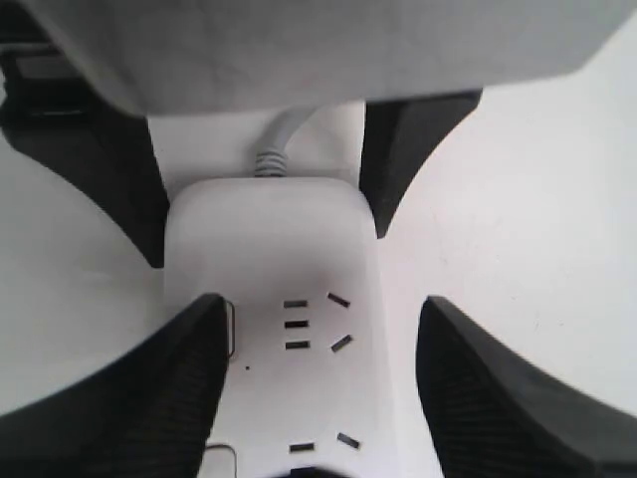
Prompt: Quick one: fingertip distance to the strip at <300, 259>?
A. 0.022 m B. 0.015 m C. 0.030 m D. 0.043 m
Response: D

